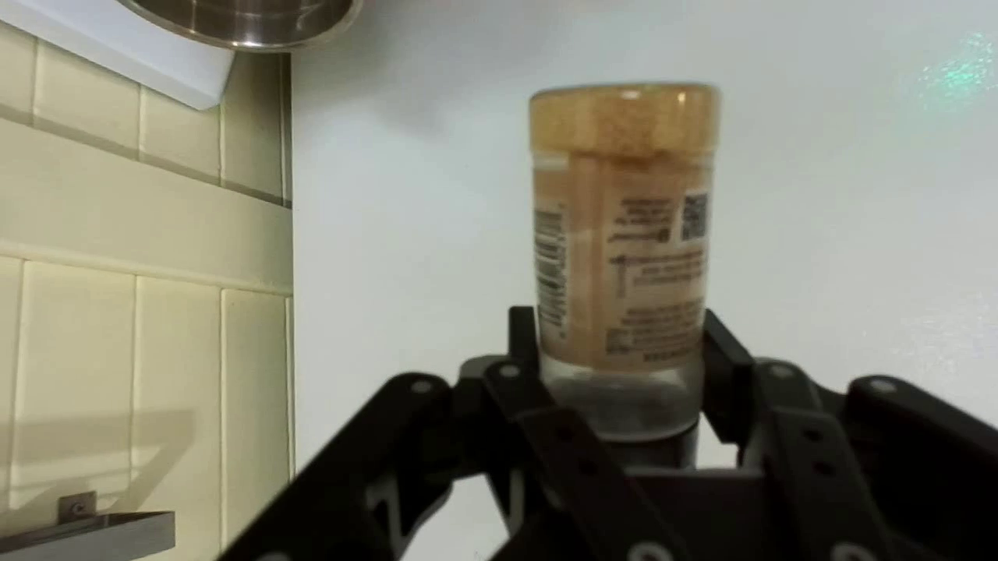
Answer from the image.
**Question:** Is the spice bottle at [623, 248] small enough across to fit a 0.07 m opening?
**Answer:** Yes

**Question:** From the image, estimate how long the spice bottle at [623, 248] really is. In meters, please.
**Answer:** ~0.080 m

**Question:** Estimate how far from the lens the spice bottle at [623, 248] is. In meters, please.
**Answer:** ~0.124 m

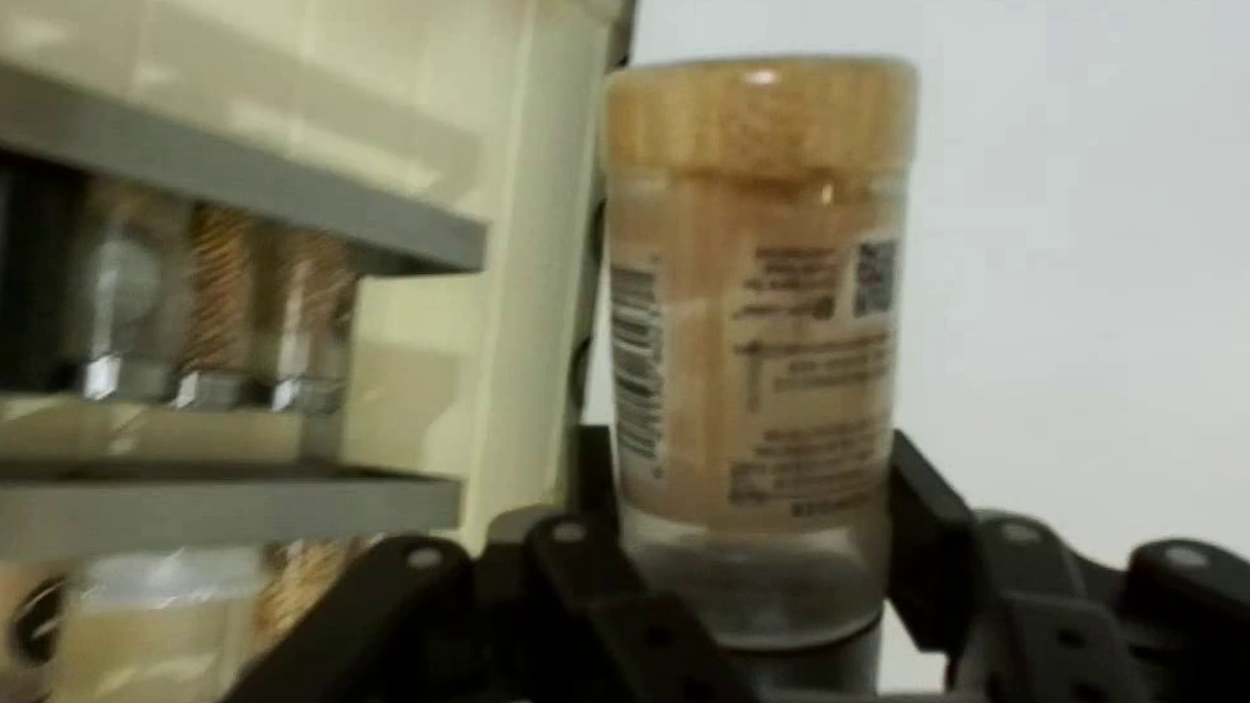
**Question:** Estimate how far from the lens the spice bottle at [765, 331] is. In meters, please.
**Answer:** ~0.125 m

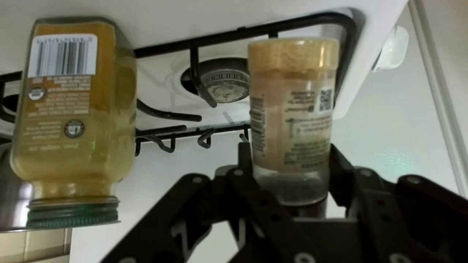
**Question:** Estimate how far from the lens the burner at [226, 86] is. In meters, please.
**Answer:** ~0.280 m

